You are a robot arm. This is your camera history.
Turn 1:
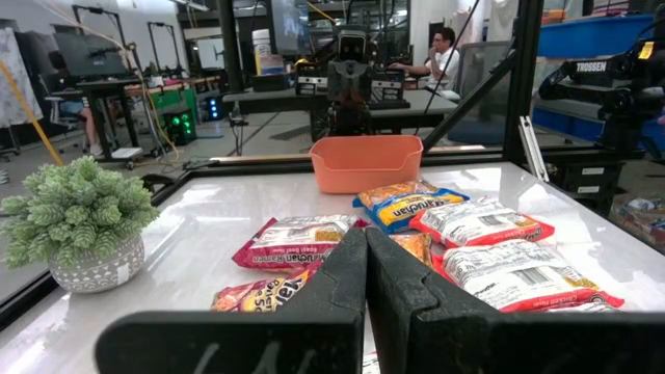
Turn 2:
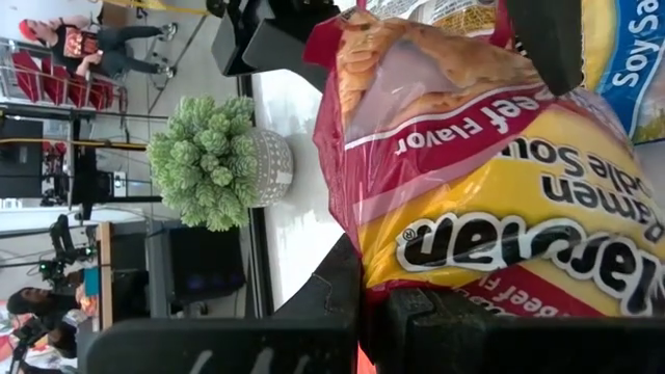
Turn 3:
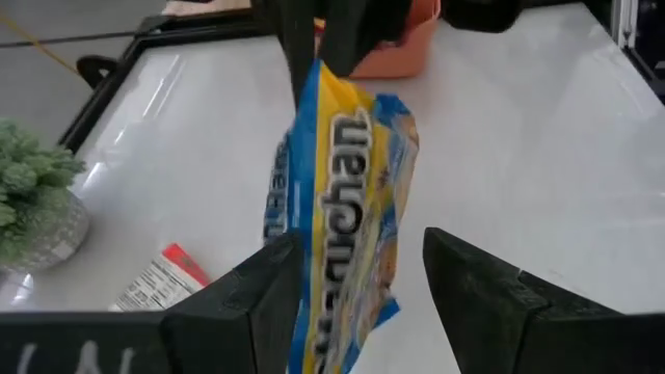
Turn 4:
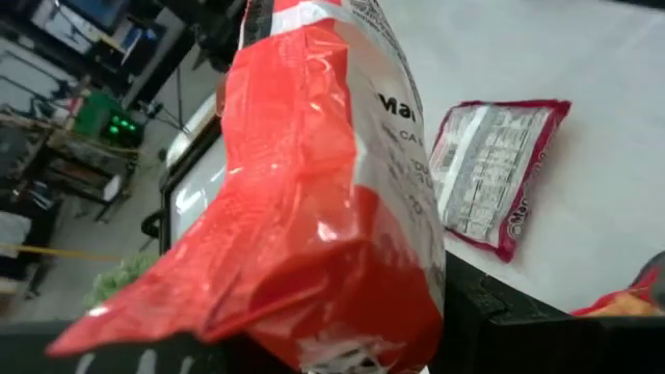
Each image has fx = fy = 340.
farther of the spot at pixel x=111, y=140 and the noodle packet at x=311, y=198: The spot at pixel x=111, y=140.
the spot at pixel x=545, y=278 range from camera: 25.7 centimeters.
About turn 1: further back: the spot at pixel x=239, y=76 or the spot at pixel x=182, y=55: The spot at pixel x=182, y=55.
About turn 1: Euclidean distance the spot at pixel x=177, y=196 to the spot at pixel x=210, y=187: 6.6 centimeters.
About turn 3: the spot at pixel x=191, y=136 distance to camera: 44.3 centimeters.
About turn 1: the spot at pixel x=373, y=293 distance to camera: 8.7 centimeters.
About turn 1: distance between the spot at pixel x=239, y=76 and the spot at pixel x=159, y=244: 82.0 centimeters.
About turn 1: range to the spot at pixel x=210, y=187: 70.1 centimeters.
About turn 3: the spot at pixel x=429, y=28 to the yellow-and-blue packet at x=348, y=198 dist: 35.4 centimeters.
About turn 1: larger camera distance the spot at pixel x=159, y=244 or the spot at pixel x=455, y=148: The spot at pixel x=455, y=148.
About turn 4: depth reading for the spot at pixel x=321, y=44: 7.7 centimeters.
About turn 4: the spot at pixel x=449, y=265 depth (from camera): 7.8 centimeters.
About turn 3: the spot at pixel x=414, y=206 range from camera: 33.4 centimeters.
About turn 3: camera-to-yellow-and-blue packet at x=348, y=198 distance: 10.9 centimeters.
